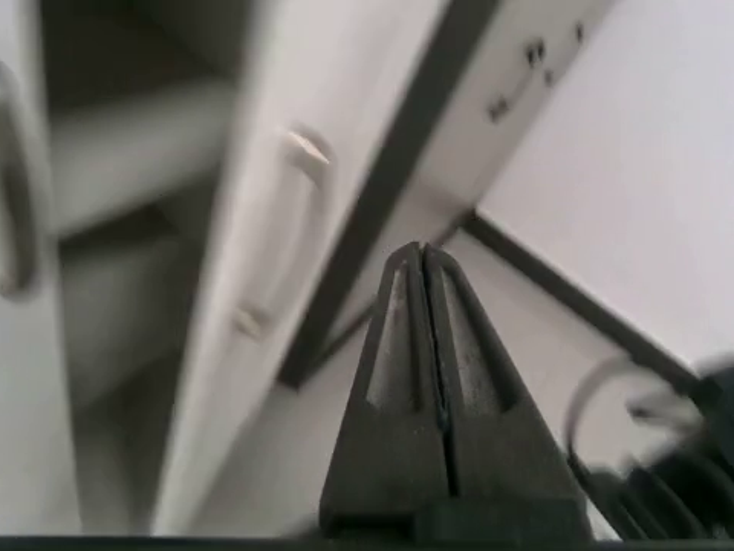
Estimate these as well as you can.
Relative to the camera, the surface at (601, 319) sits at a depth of 116 cm.
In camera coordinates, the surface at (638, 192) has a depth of 99 cm.
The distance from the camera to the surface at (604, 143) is 98 cm.
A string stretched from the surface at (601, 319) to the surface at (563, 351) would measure 14 cm.
